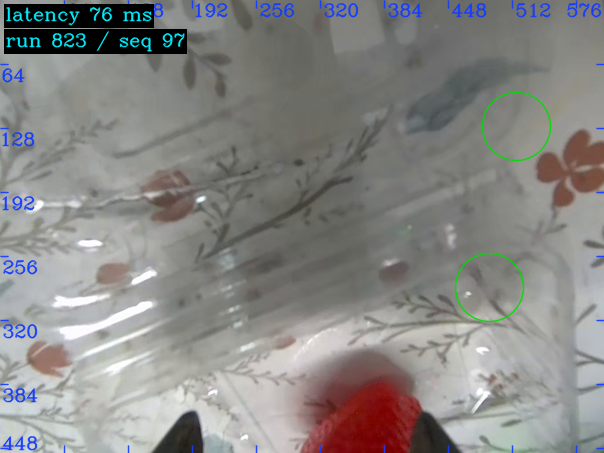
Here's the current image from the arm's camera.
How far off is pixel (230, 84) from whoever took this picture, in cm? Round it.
approx. 8 centimetres

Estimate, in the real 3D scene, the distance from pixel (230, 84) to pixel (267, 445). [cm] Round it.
approx. 11 centimetres

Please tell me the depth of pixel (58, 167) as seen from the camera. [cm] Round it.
approx. 8 centimetres

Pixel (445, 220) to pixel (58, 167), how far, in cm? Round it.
approx. 9 centimetres

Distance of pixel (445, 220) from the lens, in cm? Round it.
approx. 10 centimetres

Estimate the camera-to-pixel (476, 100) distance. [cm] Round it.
approx. 9 centimetres

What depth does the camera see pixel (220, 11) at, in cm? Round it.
approx. 7 centimetres

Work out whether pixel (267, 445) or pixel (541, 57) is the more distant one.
pixel (267, 445)

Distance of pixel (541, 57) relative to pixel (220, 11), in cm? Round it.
approx. 7 centimetres

